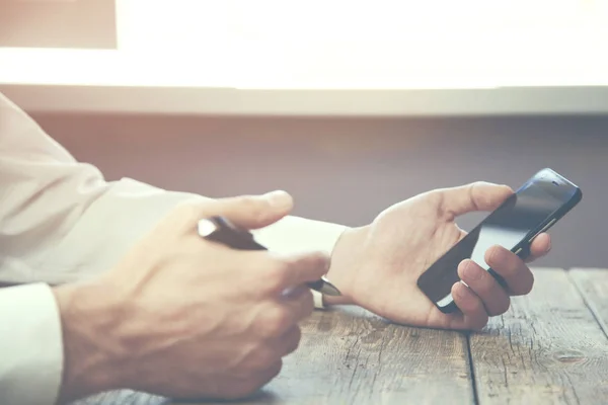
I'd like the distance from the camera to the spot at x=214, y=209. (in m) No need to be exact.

0.7 m

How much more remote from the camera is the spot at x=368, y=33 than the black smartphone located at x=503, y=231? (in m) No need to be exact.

0.4 m

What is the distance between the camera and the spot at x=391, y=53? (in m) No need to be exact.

1.3 m

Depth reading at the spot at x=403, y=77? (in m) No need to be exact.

1.3 m

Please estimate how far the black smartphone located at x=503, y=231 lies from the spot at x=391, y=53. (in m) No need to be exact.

0.5 m

